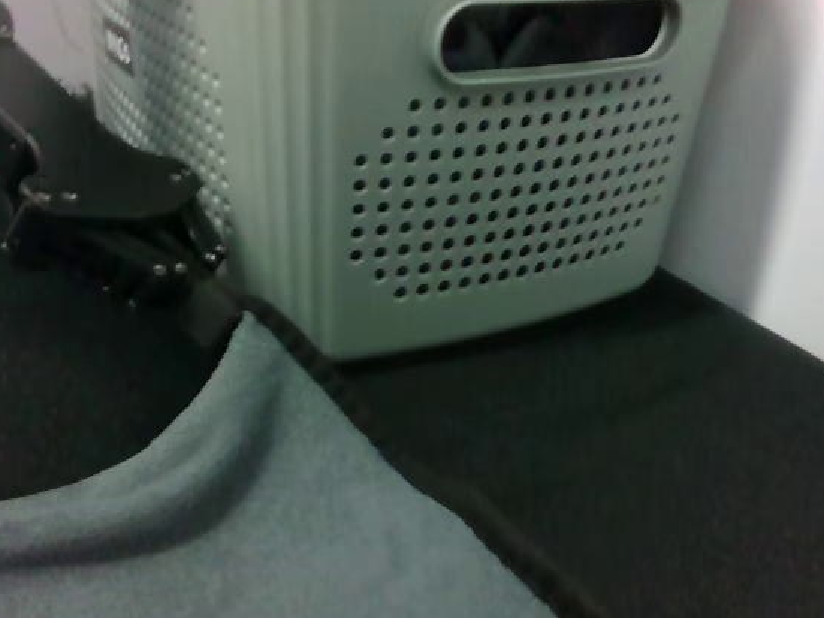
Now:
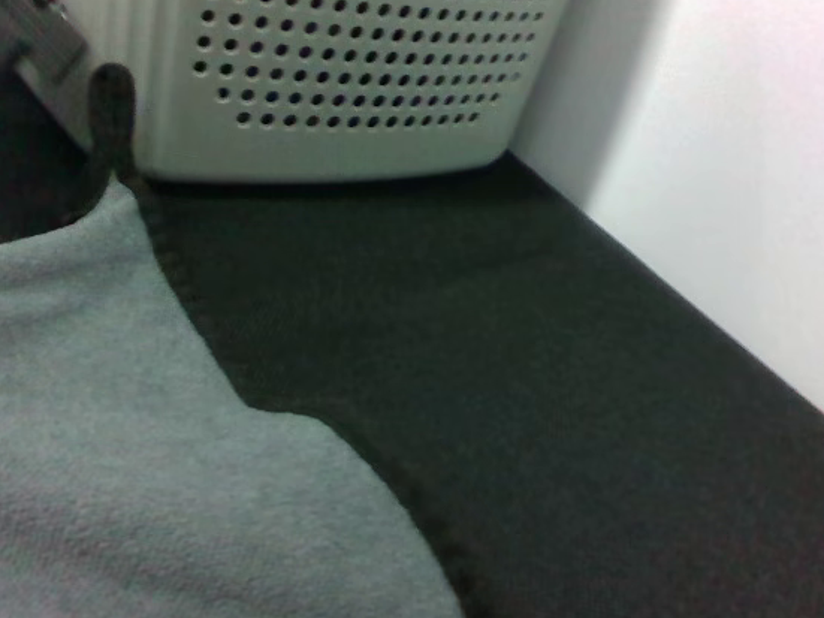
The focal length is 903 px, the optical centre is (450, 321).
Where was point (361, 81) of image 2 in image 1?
[505, 237]
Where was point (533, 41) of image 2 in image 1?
[669, 162]
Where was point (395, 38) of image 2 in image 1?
[532, 191]
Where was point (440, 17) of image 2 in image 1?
[573, 163]
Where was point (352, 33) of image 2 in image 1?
[491, 196]
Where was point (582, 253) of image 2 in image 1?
[756, 364]
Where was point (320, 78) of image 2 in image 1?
[467, 242]
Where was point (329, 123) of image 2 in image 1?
[480, 281]
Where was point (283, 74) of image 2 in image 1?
[432, 246]
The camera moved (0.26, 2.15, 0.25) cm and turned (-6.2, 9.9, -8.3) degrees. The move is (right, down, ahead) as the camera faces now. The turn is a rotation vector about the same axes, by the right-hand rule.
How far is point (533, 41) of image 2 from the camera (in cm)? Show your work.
In image 1: (669, 162)
Lens distortion: small
With the camera's turn undone = (669, 162) rotated by (6.2, -9.9, 8.3) degrees = (540, 87)
Disparity in y = 87 - 41 = 46 px
Pixels from centre = 87 - 321 = -234 px
Depth = (focal length * move down - pixels from centre * move ahead) / disparity = (903 * 2.15 - (-234) * 0.25) / 46 = (1941.45 - (-58.5)) / 46 = 1999.95 / 46 = 43.5 cm
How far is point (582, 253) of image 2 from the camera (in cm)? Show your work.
In image 1: (756, 364)
Lens distortion: small
With the camera's turn undone = (756, 364) rotated by (6.2, -9.9, 8.3) degrees = (588, 297)
Disparity in y = 297 - 253 = 44 px
Pixels from centre = 297 - 321 = -24 px
Depth = (focal length * move down - pixels from centre * move ahead) / disparity = (903 * 2.15 - (-24) * 0.25) / 44 = (1941.45 - (-6)) / 44 = 1947.45 / 44 = 44.3 cm
